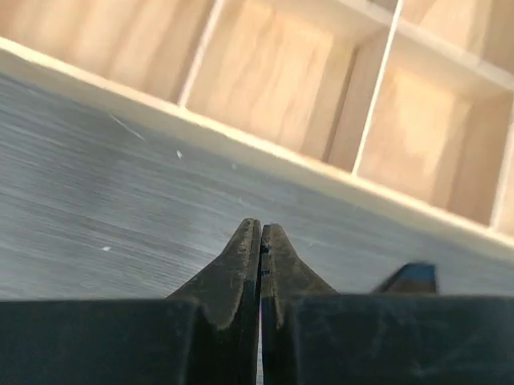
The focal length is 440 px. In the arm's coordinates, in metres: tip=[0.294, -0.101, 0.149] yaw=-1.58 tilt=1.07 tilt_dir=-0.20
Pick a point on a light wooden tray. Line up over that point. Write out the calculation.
Light wooden tray: pixel (407, 69)
Spot straight below the gripper: (192, 244)
Error right in the image ≈ 0.154 m
Error up in the image ≈ 0.129 m
Image right, in the arm's axes = (cos(yaw), sin(yaw)) = (cos(-1.58), sin(-1.58)) = (-0.009, -1.000)
Image up, in the arm's axes = (-sin(yaw), cos(yaw)) = (1.000, -0.009)
Move = error right × image right + error up × image up = 0.154 × (-0.009, -1.000) + 0.129 × (1.000, -0.009) = (0.128, -0.155) m
Goal = tip + move = (0.294, -0.101) + (0.128, -0.155) = (0.422, -0.256) m
Length of the move = √(0.128² + (-0.155)²) = 0.201 m
Lined up before moving (within 0.02 m)? 0.201 ≥ 0.02, so no
